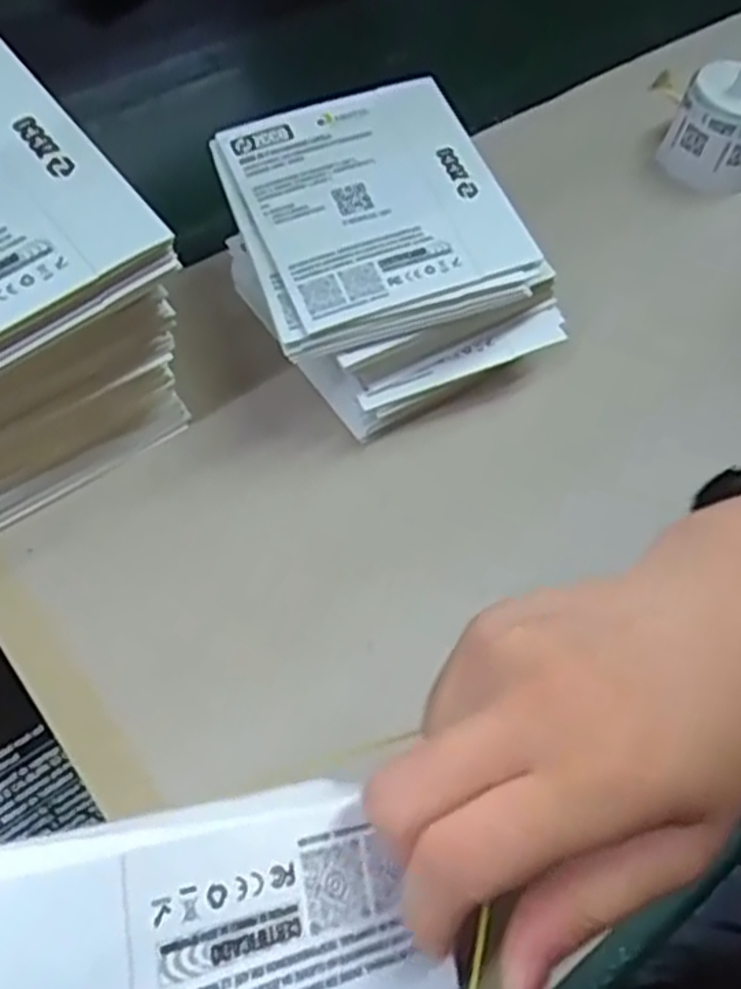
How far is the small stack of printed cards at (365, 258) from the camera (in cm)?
41.3
